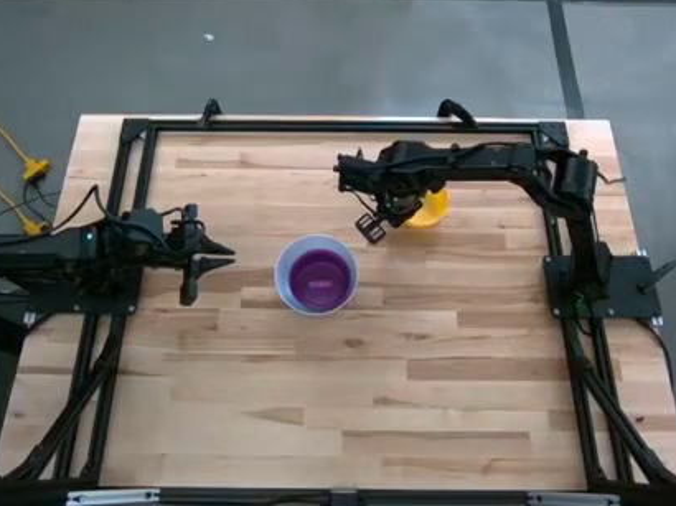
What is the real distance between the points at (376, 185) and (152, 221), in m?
0.36
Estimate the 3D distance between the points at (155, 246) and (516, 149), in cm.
60.5
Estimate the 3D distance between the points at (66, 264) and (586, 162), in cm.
80.4
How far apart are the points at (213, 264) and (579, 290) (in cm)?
66.4
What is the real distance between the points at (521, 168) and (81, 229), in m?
0.69
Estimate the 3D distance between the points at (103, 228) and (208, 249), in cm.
18.6
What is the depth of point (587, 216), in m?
0.74
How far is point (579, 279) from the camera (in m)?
0.92
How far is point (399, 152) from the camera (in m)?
0.82
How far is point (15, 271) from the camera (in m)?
0.86
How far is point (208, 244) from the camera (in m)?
0.96
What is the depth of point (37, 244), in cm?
82.9
